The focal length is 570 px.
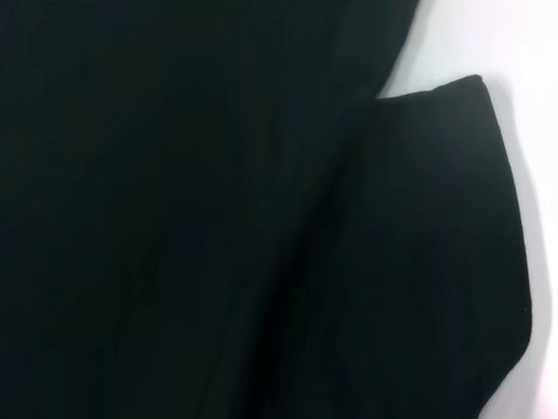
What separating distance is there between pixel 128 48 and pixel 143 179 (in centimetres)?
7.9

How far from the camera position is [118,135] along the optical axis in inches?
11.36

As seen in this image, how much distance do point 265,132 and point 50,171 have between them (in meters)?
0.113

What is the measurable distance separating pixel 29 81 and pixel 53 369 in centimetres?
15.9

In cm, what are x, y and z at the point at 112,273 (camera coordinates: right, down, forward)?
(-7.5, 2.9, 26.2)

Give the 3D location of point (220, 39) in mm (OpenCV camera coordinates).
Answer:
(-29, -85, 291)

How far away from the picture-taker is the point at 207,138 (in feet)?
0.893

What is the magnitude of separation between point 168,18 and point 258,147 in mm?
98

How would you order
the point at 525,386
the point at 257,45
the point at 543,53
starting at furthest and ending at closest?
the point at 257,45 > the point at 543,53 > the point at 525,386

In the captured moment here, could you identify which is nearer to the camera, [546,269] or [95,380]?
[546,269]

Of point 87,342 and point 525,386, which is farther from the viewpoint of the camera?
point 87,342

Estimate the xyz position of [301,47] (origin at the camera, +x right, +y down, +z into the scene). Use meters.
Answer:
(0.011, -0.077, 0.273)

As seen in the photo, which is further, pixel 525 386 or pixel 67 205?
pixel 67 205

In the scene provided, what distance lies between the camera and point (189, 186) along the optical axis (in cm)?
26.6

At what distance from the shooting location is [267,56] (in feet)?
0.912

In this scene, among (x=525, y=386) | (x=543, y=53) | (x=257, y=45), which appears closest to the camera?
(x=525, y=386)

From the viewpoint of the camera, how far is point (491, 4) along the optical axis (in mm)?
251

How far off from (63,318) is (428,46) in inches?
7.95

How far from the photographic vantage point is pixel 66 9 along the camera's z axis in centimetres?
33.3

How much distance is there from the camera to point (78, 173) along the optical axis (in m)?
0.287

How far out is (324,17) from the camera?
275 millimetres

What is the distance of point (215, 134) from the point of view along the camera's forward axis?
0.272 m
